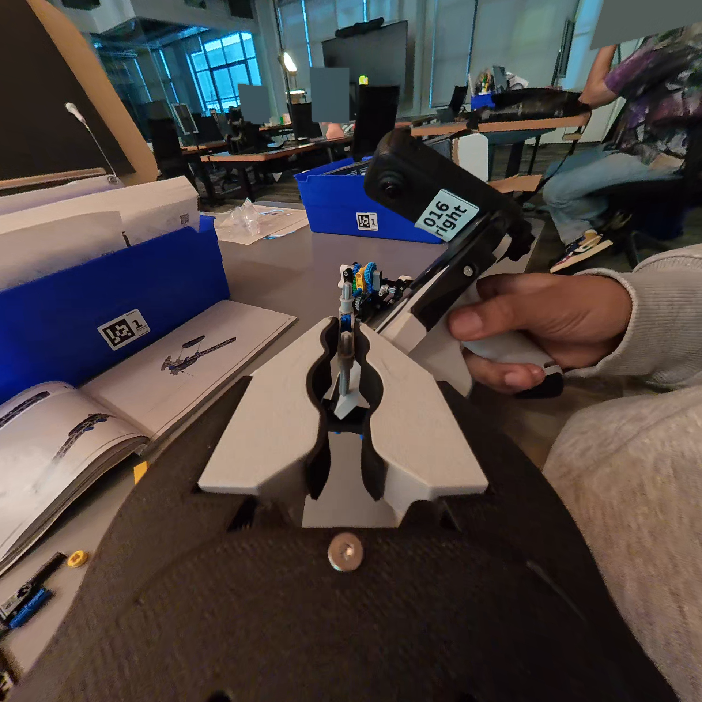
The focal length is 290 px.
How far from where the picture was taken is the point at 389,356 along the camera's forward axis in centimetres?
10.6

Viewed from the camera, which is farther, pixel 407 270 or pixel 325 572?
pixel 407 270

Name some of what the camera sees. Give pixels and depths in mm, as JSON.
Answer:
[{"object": "assembly", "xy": [366, 283], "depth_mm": 312}, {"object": "open instruction booklet", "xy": [171, 372], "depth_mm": 286}, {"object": "blue bin", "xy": [114, 296], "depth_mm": 286}]

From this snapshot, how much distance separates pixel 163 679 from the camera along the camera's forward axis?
0.124 ft

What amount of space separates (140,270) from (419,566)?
13.95 inches

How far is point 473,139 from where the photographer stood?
427 millimetres

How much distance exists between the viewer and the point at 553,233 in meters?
1.99

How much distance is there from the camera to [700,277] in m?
0.16

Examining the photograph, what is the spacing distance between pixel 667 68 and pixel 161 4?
24.175 ft

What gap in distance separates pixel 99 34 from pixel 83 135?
7837 mm

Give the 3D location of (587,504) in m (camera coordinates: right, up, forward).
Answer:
(0.103, -0.066, 0.128)

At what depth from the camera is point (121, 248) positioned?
28.1cm

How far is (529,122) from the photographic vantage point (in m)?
1.22

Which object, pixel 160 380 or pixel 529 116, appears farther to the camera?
pixel 529 116

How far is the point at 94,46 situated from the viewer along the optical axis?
5.00 meters

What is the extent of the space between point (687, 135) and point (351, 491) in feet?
6.38

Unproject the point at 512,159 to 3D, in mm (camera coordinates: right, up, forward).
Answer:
(1053, 1249, 1926)

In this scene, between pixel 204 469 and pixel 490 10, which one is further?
pixel 490 10
